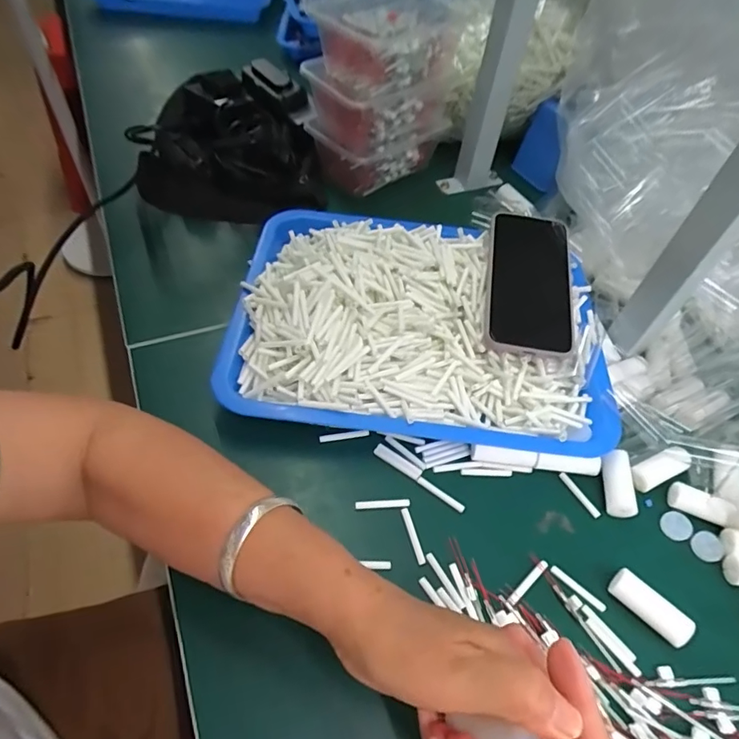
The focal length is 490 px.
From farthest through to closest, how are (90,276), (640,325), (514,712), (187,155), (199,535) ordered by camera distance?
(90,276), (187,155), (640,325), (199,535), (514,712)

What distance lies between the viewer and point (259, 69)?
1.949 ft

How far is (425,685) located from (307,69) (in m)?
0.538

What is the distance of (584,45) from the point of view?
52.9 centimetres

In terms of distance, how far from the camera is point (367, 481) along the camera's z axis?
376mm

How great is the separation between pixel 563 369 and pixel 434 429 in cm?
13.6

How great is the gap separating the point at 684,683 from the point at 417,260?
368 mm

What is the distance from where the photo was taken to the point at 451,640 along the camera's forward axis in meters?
0.214

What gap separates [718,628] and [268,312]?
0.405 metres

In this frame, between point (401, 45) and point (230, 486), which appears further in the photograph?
point (401, 45)

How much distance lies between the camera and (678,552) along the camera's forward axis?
366 mm

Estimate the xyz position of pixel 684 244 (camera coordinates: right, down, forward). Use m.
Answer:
(0.244, -0.097, 0.379)

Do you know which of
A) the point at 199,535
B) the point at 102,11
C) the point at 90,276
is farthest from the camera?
the point at 90,276

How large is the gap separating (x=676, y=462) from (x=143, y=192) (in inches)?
22.16

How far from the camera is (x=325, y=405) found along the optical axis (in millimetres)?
376

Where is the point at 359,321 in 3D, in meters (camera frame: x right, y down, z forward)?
(-0.009, -0.042, 0.419)

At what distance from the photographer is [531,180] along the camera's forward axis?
641mm

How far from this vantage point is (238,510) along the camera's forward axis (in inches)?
10.79

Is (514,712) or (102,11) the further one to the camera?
(102,11)

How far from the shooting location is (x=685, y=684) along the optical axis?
311mm

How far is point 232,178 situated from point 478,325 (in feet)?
1.038

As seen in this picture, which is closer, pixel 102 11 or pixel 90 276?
pixel 102 11

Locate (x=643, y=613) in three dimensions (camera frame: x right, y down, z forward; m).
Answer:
(0.183, 0.163, 0.327)
